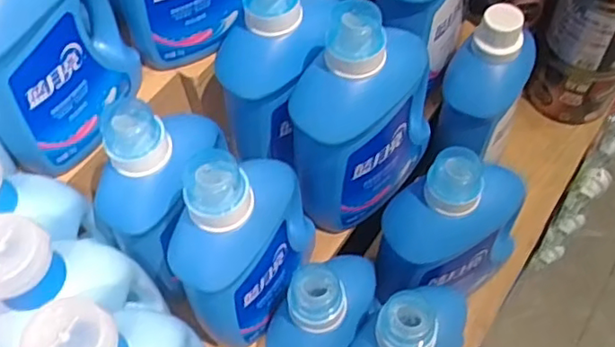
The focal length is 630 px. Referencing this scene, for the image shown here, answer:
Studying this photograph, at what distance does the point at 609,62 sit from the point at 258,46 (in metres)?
0.58

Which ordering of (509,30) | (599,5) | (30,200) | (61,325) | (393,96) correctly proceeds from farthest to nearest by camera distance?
(599,5) → (509,30) → (393,96) → (30,200) → (61,325)

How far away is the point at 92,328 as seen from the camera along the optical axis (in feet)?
1.40

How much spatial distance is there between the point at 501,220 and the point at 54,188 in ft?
1.66

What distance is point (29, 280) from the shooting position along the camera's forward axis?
471 mm

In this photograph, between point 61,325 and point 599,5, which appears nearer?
point 61,325

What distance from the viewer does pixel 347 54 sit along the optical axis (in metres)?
0.62

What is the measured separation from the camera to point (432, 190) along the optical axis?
68.5cm

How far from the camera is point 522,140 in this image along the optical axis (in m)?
1.04

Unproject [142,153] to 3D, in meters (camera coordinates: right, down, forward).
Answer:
(-0.159, -0.019, 0.606)

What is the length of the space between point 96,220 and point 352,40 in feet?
1.09

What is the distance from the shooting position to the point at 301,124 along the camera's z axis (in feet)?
2.22

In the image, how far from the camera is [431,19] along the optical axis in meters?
0.81

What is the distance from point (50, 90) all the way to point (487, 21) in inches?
20.64

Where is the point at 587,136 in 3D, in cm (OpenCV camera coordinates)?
(47.7, -6.3, 107.1)

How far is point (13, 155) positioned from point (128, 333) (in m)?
0.29

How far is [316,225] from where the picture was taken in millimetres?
796

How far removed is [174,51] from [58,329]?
16.79 inches

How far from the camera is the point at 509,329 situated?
169.1 centimetres

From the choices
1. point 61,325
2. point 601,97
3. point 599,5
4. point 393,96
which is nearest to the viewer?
point 61,325

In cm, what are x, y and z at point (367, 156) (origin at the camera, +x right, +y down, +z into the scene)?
(6.7, -1.9, 70.3)

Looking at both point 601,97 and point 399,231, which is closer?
point 399,231

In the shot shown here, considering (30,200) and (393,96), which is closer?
(30,200)
